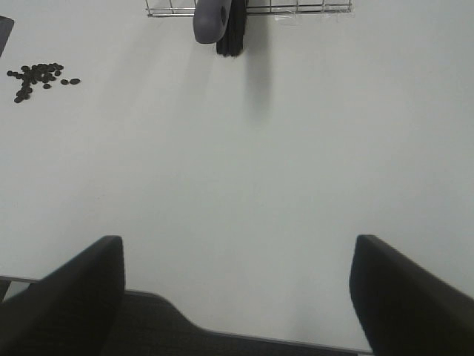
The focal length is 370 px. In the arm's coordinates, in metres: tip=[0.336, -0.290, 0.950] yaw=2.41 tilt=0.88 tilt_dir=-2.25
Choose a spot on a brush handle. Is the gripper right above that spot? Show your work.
Brush handle: pixel (211, 12)
Spot straight below the gripper: (248, 332)
Offset right in the image ≈ -0.025 m
Offset up in the image ≈ 0.253 m
Image right, in the arm's axes = (cos(yaw), sin(yaw)) = (cos(2.41), sin(2.41)) = (-0.744, 0.668)
Image up, in the arm's axes = (-sin(yaw), cos(yaw)) = (-0.668, -0.744)
Move = offset right × image right + offset up × image up = -0.025 × (-0.744, 0.668) + 0.253 × (-0.668, -0.744) = (-0.150, -0.205) m
Goal = tip + move = (0.336, -0.290) + (-0.150, -0.205) = (0.186, -0.495) m
Distance to move = √((-0.150)² + (-0.205)²) = 0.254 m
Lined up (within 0.02 m)? 0.254 ≥ 0.02, so no
